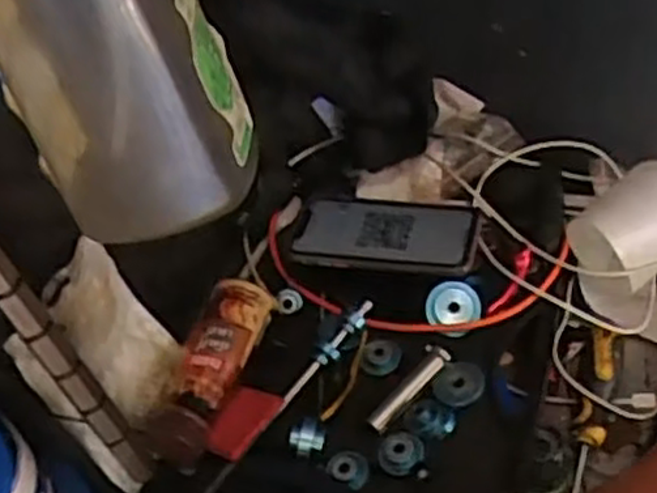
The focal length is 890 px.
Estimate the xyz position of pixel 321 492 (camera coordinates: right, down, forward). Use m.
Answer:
(-0.004, 0.166, 0.602)

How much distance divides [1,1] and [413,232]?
1.605 ft

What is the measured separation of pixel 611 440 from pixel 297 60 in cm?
37.9

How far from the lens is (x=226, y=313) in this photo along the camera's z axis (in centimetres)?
67.2

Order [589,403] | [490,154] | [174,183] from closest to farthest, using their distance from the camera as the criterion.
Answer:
[174,183] → [589,403] → [490,154]

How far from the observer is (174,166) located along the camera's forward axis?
0.255 metres

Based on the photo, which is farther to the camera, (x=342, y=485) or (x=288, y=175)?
(x=288, y=175)

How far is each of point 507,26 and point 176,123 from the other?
1.758 ft

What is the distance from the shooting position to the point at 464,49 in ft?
2.484

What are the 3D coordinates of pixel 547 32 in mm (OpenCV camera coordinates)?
(179, -175, 712)

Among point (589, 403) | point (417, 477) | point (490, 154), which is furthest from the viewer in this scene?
point (490, 154)

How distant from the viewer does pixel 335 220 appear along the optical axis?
0.742 metres

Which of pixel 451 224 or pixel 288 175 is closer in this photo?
pixel 451 224

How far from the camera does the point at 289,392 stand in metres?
0.649

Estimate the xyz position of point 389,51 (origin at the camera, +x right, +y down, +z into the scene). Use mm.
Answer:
(53, -167, 754)

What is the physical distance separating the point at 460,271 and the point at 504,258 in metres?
0.048

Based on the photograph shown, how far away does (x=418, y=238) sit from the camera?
703 millimetres

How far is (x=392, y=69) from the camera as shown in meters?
0.752

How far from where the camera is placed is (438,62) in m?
0.767

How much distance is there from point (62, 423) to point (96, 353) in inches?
2.29

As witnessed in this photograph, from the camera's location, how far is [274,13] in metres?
0.684

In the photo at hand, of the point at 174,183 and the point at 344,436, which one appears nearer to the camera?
the point at 174,183
